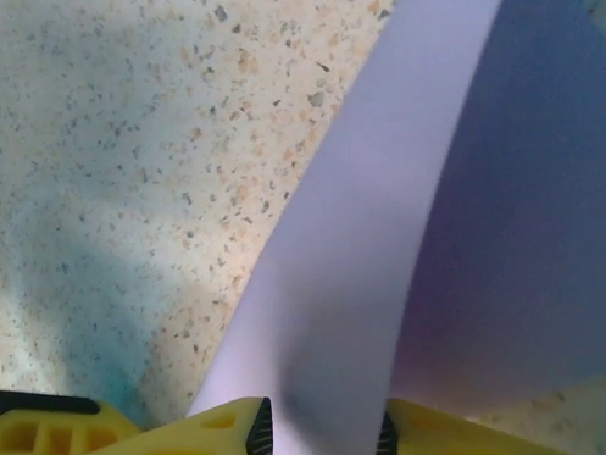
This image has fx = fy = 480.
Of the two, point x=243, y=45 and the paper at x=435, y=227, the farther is point x=243, y=45.
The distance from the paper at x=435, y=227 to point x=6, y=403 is 5 inches.
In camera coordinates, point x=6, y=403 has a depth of 6 inches.
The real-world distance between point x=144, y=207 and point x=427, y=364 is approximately 4 inches.
